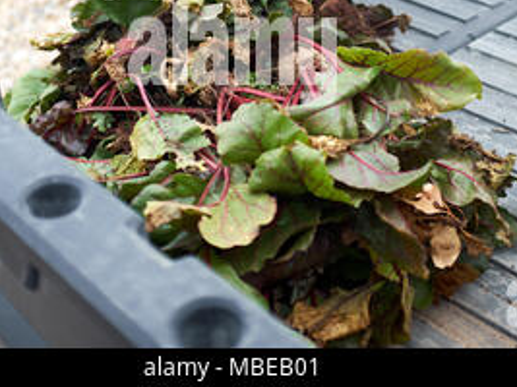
the green leaf at pixel (419,78) tip-to-tip length (metres): 0.17
the pile of beet leaves at pixel (281,155) depth (from camera) (metres): 1.15
